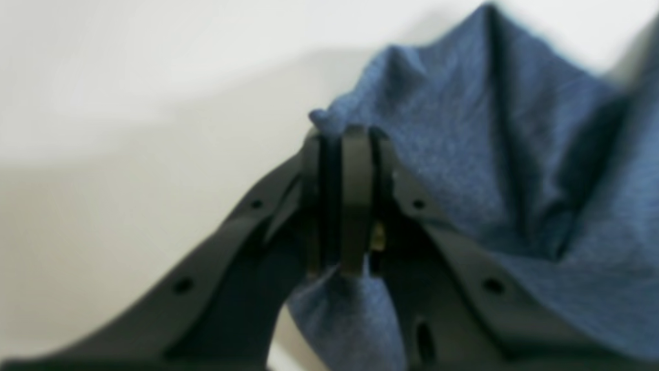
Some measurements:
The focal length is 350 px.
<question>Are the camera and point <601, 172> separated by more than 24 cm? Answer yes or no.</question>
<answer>No</answer>
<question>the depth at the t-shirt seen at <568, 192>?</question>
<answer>About 14.4 cm</answer>
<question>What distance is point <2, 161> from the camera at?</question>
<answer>About 14.8 cm</answer>
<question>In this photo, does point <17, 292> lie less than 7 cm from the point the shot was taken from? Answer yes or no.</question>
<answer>No</answer>
